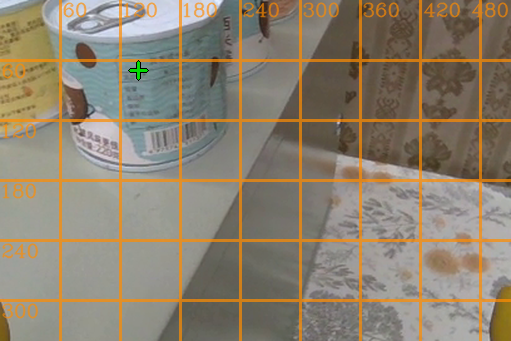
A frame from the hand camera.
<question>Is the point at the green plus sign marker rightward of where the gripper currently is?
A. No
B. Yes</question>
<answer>A</answer>
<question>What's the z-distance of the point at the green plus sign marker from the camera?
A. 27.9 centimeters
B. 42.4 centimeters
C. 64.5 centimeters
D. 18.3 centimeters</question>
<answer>D</answer>
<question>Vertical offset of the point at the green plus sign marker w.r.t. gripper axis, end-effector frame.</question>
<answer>Up 1.3 centimeters.</answer>
